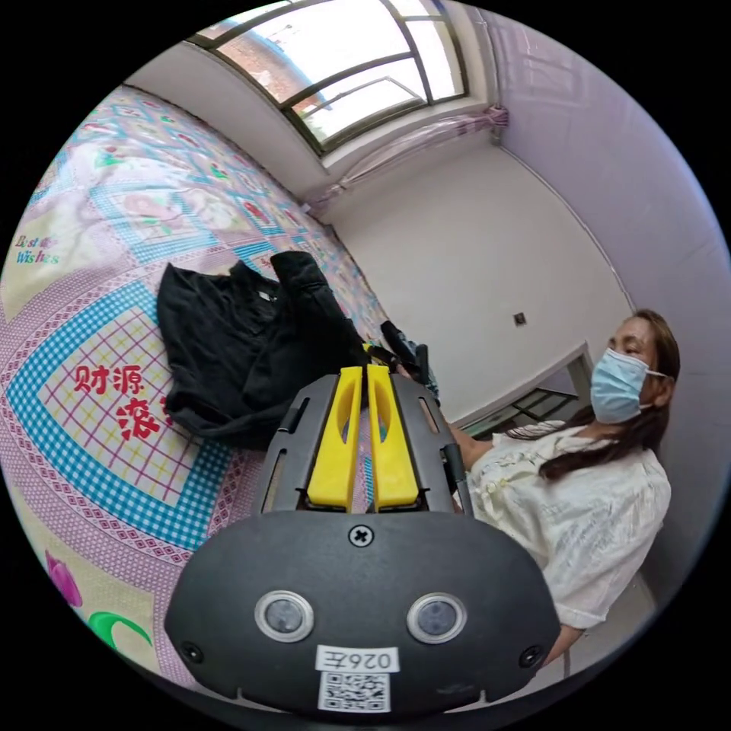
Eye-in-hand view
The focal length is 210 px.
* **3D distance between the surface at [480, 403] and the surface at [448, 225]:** 153.2 cm
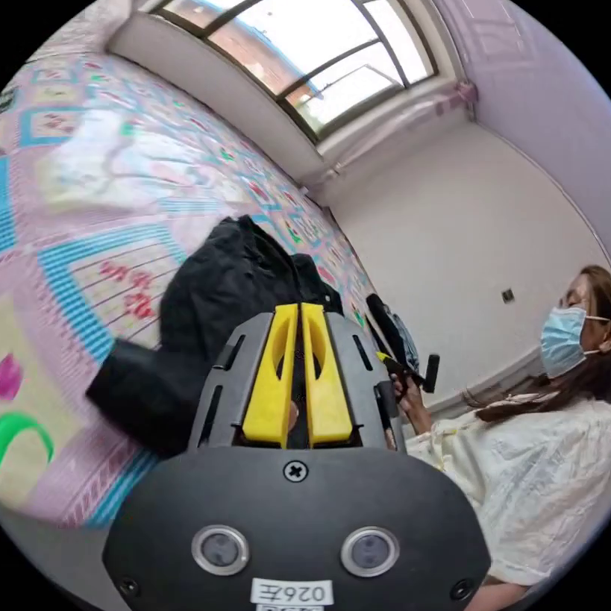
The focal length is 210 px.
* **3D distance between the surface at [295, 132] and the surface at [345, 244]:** 113.3 cm
